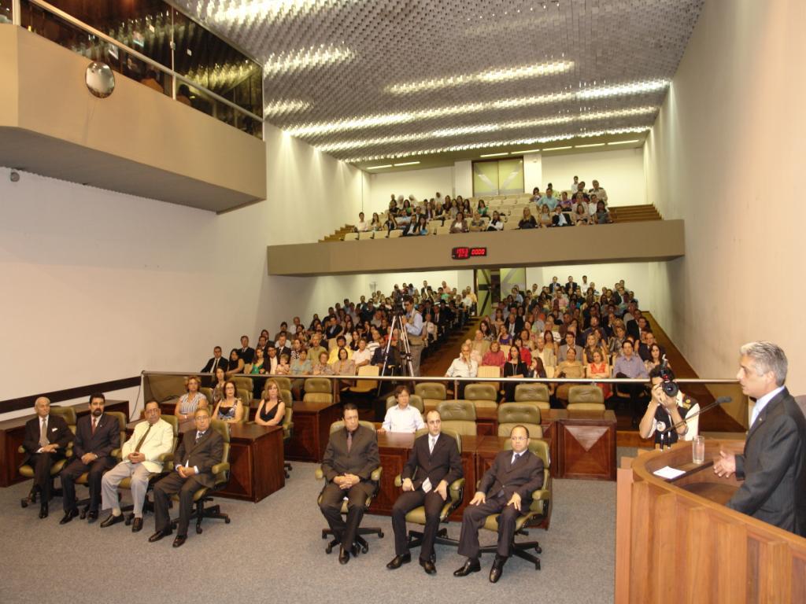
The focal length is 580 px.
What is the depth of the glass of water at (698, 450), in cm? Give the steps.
Opposite edges: (698, 435), (698, 464)
True size ≈ 15.1 cm
Size in the image = 464 - 435 = 29 px
Depth = focal length × true size / size in the image = 580 × 15.1 / 29 = 302.0 cm
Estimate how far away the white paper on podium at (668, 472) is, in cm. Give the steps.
Opposite edges: (653, 473), (687, 473)
True size ≈ 16.4 cm
Size in the image = 687 - 653 = 34 px
Depth = focal length × true size / size in the image = 580 × 16.4 / 34 = 279.8 cm
